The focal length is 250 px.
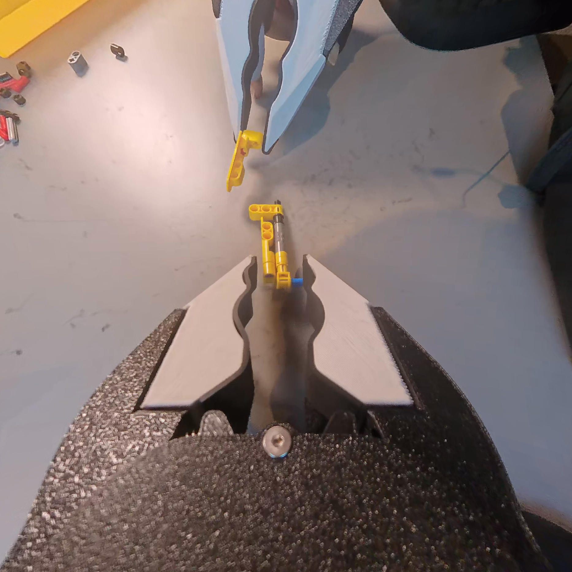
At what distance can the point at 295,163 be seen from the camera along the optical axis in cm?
19.0

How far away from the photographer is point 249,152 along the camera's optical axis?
19.3 cm

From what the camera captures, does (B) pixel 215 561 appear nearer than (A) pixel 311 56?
Yes

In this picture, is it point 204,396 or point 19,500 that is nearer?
point 204,396

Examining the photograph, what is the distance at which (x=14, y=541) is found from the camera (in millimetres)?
121

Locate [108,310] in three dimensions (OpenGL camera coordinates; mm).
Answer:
(-112, -16, -156)

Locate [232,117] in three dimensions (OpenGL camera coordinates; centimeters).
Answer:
(-3.7, 11.7, -17.1)

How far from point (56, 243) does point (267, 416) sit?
0.599ft

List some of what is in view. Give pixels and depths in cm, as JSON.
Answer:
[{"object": "yellow axle assembly", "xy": [272, 245], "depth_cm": 15.6}, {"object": "table", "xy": [117, 245], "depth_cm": 16.9}]

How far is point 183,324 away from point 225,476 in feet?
0.171

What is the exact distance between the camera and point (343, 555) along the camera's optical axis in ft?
0.127

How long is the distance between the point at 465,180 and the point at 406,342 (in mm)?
170

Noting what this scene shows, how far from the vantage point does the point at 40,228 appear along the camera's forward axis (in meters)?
0.172

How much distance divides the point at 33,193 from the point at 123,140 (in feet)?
0.246

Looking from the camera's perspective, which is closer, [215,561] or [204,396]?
[215,561]

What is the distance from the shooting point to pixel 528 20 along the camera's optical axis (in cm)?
22.0

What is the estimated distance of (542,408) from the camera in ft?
0.457

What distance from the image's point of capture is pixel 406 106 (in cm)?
20.6
